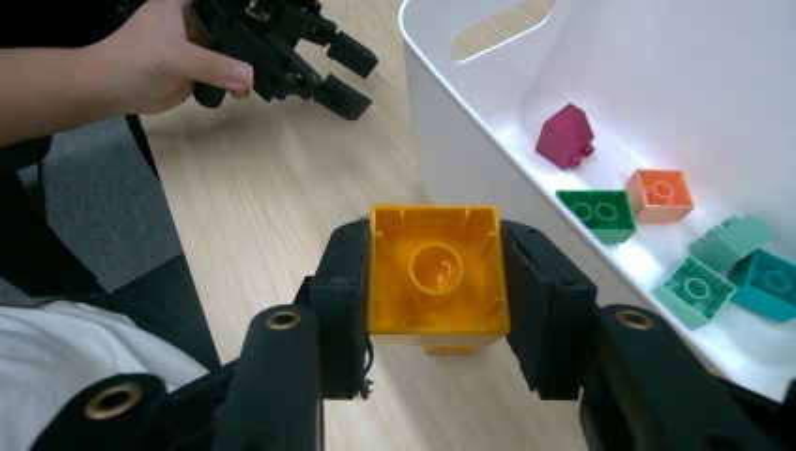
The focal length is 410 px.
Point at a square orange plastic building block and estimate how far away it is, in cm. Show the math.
Position in the image: (659, 194)
Endpoints: (659, 170), (659, 222)
Size in pixels = 222 − 170 = 52 px
Actual size ≈ 3.7 cm
Distance = focal length × actual size / size in pixels = 410 × 3.7 / 52 = 29.2 cm
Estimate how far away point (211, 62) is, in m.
0.27
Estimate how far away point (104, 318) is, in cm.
33.5
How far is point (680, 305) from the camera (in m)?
0.24
